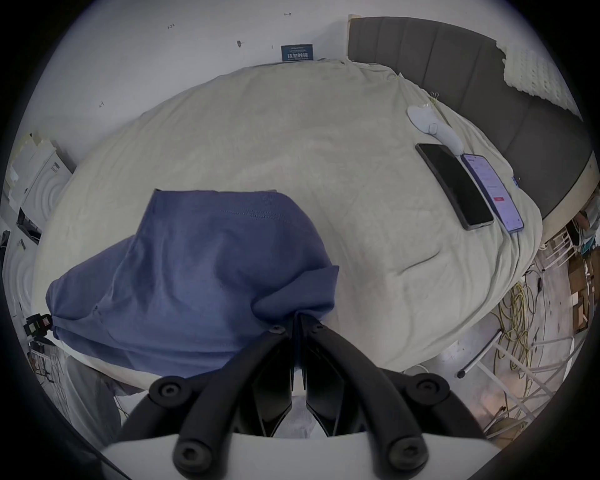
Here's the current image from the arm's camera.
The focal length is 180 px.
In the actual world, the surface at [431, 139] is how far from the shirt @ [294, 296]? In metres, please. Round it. It's about 0.35 metres.
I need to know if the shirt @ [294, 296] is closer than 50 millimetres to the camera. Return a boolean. false
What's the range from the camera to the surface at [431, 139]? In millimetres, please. Maybe 229 millimetres.
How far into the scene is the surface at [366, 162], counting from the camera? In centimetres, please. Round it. Somewhere near 20 centimetres.
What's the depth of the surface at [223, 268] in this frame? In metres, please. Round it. Approximately 0.13 metres.
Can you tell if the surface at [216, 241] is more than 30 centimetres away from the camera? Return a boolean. false
